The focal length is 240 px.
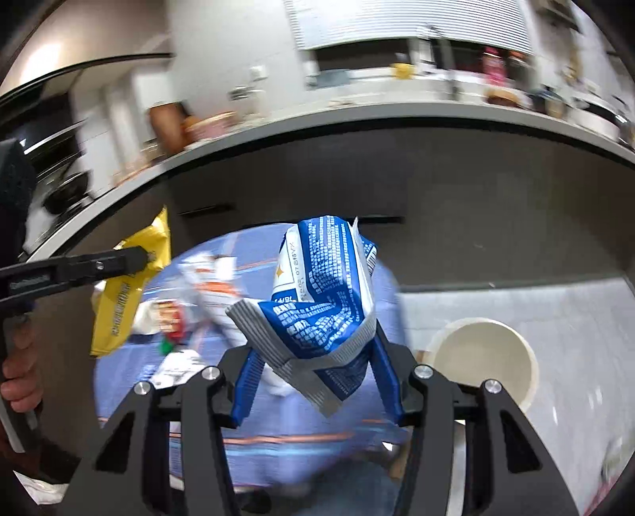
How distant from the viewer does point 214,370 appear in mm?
79

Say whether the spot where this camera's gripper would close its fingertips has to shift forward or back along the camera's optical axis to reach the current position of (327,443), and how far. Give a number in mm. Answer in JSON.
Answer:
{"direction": "forward", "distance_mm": 51}

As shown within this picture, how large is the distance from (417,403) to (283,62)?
1.507 m

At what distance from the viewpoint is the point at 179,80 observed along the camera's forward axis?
1.096 metres

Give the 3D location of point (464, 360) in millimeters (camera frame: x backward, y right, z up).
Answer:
(-374, 273, -180)

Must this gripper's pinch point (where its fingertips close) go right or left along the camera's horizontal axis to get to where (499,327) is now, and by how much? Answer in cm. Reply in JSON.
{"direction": "right", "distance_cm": 31.3}

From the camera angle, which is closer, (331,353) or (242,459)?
(331,353)

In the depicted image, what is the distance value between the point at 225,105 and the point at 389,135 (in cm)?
112.0

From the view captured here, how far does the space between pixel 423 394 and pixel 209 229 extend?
1.185 meters

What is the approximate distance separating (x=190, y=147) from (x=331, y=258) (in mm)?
1095

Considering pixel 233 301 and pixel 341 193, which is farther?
pixel 341 193

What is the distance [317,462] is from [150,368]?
286mm

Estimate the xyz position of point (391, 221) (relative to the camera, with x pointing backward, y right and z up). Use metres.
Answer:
(-0.864, 0.269, 0.159)

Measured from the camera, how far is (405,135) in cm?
66.1

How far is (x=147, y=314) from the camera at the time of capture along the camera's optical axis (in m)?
0.335

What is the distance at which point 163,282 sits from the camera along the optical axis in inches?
18.73

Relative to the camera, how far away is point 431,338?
86.0 cm

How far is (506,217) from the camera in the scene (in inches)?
28.17

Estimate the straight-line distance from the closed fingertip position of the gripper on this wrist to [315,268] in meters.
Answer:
0.035

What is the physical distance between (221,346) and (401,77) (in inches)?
55.23

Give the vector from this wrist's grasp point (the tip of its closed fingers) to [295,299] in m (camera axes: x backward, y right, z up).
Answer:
(-0.002, -0.013, 0.017)

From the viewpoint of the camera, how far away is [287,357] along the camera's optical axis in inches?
3.82

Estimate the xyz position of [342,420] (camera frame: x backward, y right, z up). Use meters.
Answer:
(-0.198, 0.023, -0.149)

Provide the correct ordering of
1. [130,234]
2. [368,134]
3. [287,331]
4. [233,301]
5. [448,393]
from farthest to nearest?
[130,234], [368,134], [233,301], [287,331], [448,393]

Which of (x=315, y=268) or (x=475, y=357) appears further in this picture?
(x=475, y=357)

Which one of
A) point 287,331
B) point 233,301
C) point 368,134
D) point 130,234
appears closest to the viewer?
point 287,331

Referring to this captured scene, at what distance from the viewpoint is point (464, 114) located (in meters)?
0.552
